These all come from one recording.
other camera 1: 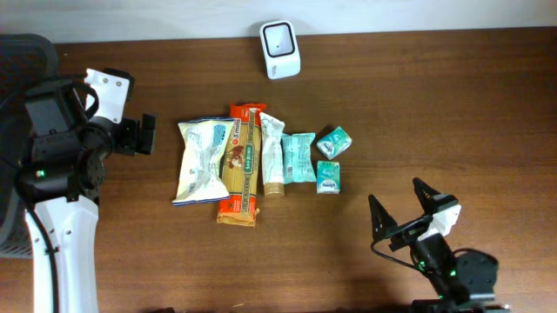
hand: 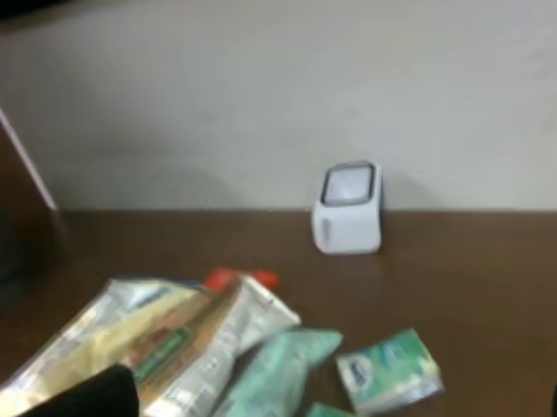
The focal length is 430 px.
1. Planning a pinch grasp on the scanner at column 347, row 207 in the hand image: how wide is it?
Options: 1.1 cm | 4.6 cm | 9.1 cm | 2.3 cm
9.1 cm
